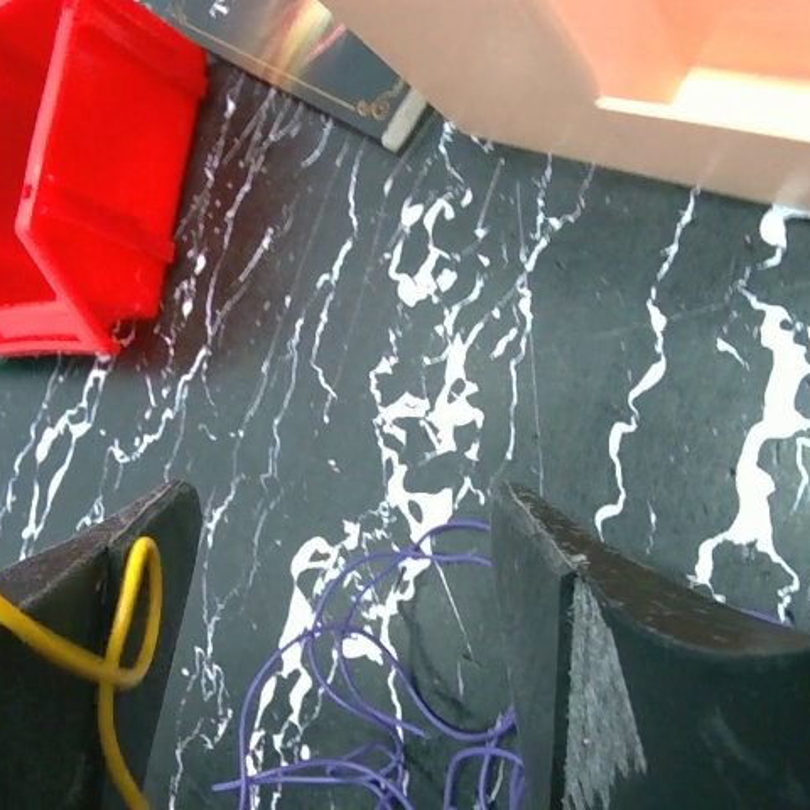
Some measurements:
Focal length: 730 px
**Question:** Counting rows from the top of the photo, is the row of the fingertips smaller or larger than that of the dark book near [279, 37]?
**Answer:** The row number is larger for the fingertips.

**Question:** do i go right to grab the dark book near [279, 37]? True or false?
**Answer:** false

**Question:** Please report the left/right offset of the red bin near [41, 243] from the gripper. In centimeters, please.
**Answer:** Maybe 13.1 cm to the left.

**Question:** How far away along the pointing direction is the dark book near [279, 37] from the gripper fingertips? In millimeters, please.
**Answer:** 267 mm along the approach axis.

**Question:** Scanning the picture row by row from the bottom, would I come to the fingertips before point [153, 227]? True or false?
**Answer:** True.

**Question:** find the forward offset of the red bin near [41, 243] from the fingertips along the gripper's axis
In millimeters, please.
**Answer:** About 170 mm, forward only.

